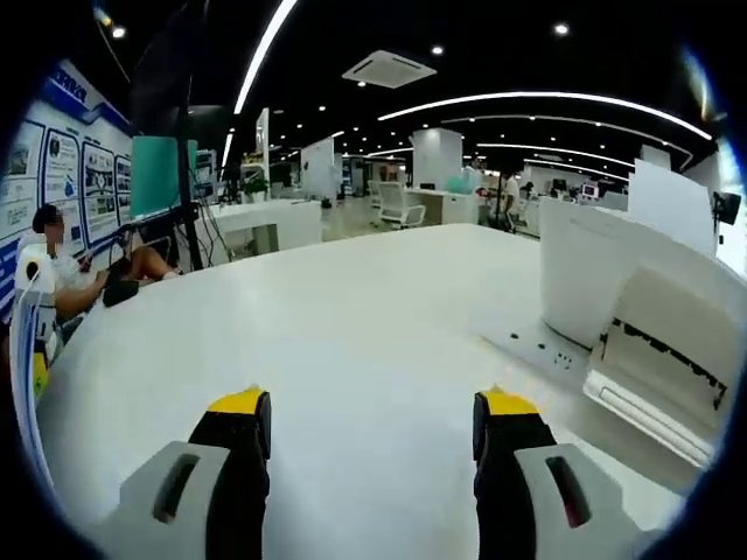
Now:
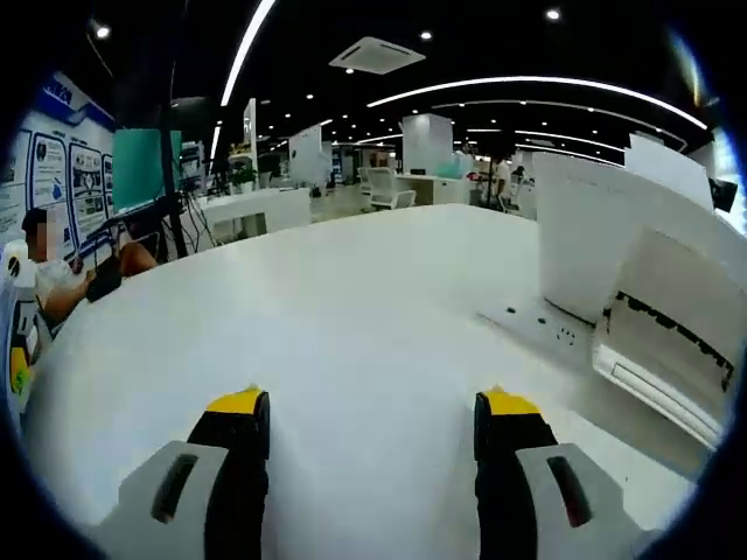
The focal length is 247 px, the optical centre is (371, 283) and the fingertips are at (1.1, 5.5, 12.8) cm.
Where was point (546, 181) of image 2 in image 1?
[552, 220]
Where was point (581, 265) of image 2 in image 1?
[579, 296]
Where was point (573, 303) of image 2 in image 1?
[572, 329]
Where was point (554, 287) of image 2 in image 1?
[555, 313]
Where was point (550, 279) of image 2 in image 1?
[550, 307]
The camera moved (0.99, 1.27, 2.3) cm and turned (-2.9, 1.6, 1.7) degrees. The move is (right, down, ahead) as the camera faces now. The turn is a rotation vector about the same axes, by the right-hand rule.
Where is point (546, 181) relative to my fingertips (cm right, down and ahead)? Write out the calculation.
Match in image 1: (552, 220)
Lens distortion: too large to triangulate
Depth by eye ≈ 16.3 cm
Right of the camera ≈ 15.5 cm
Down from the camera ≈ -9.1 cm
Offset = (right, down, depth) - fingertips = (15.5, -9.1, 16.3) - (1.1, 5.5, 12.8) = (14.4, -14.6, 3.5) cm
Between the fingers? no
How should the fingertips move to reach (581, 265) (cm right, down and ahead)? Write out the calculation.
Match in image 1: (579, 296)
Lens distortion: too large to triangulate
Depth by eye ≈ 17.2 cm
Right of the camera ≈ 20.2 cm
Down from the camera ≈ -1.8 cm
Offset = (right, down, depth) - fingertips = (20.2, -1.8, 17.2) - (1.1, 5.5, 12.8) = (19.1, -7.3, 4.4) cm
Between the fingers? no
